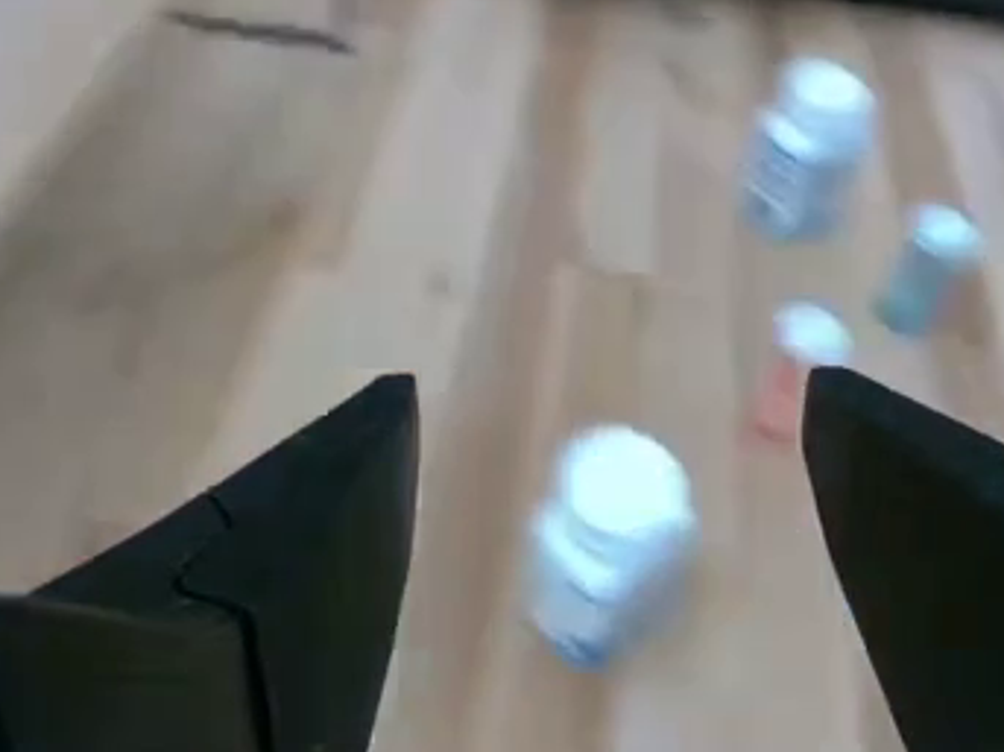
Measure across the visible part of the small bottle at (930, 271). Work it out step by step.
Actual span ≈ 6.6 cm
Endpoints: (904, 332), (958, 211)
Span in pixels = √((958 − 904)² + (332 − 211)²) = 133 px
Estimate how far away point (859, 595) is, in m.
0.093
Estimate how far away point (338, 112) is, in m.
0.555
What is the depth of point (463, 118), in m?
0.559
